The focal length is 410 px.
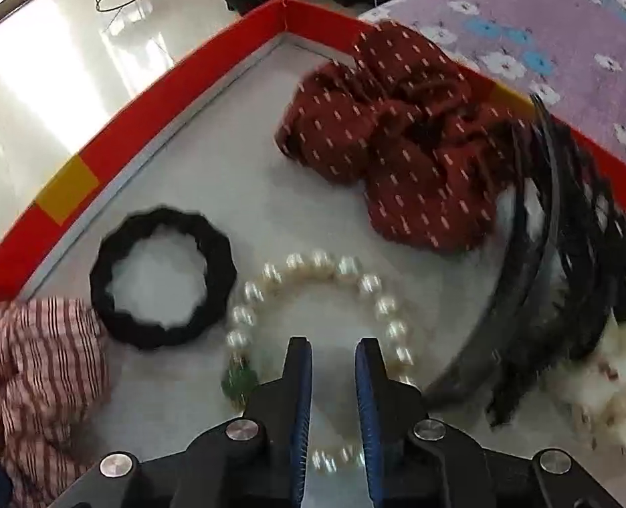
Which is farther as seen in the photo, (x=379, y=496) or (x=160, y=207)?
(x=160, y=207)

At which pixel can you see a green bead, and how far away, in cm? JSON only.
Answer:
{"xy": [239, 381], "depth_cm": 11.9}

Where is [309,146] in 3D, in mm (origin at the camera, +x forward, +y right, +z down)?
(138, -1, -37)

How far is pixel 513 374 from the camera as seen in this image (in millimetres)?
98

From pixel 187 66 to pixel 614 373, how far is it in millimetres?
201

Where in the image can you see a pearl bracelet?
(316, 261)

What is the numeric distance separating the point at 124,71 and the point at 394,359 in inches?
68.89

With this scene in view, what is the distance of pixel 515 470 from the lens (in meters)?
0.07

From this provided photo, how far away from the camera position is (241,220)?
0.15 metres

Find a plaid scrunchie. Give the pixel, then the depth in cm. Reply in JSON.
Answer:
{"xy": [22, 371], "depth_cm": 10.1}

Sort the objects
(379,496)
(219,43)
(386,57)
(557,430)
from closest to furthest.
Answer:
(379,496), (557,430), (386,57), (219,43)

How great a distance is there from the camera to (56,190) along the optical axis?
13.8 centimetres

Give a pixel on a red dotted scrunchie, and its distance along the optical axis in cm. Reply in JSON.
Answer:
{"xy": [403, 130], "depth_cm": 13.0}

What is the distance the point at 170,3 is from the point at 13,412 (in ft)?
6.95

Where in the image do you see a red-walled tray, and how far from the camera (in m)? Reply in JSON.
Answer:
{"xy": [202, 70], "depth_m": 0.170}

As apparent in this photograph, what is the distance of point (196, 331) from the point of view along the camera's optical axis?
0.13 m

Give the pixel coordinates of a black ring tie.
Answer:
[106, 277]

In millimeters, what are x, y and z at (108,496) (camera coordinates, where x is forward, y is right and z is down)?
(56, -36, 42)

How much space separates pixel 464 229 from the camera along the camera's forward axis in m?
0.12

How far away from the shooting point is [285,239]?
0.482ft

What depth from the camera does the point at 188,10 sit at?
1607 millimetres

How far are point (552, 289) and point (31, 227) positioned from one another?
18.4 centimetres

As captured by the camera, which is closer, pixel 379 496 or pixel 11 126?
pixel 379 496
